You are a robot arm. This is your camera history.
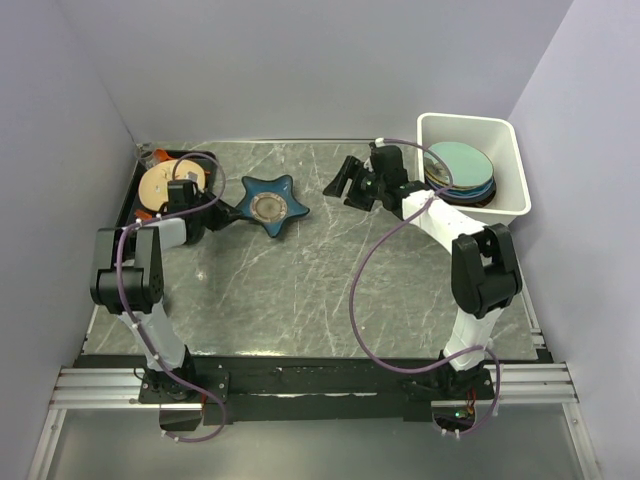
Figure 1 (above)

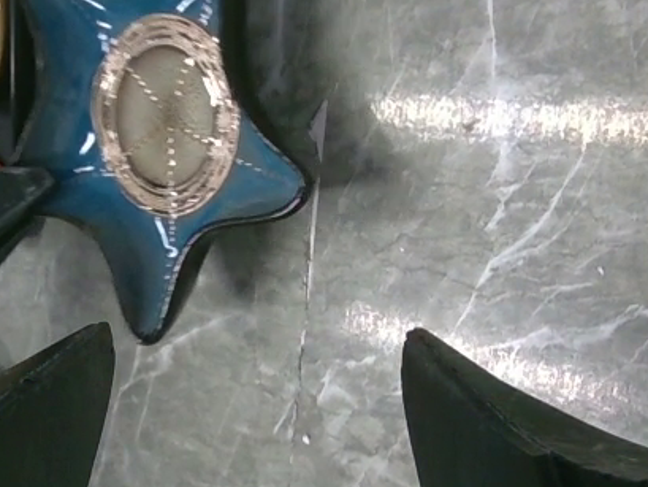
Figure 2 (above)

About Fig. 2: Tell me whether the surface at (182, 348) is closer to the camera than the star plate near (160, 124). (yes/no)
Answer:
no
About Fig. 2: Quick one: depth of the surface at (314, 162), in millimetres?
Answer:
roughly 309 mm
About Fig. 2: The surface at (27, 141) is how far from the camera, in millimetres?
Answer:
roughly 349 mm
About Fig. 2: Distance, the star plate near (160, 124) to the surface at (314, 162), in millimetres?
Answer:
roughly 83 mm
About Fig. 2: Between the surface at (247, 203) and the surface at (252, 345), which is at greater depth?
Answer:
the surface at (252, 345)
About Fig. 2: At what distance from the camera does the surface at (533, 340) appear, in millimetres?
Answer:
roughly 250 mm
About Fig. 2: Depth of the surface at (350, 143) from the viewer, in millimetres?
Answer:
roughly 294 mm
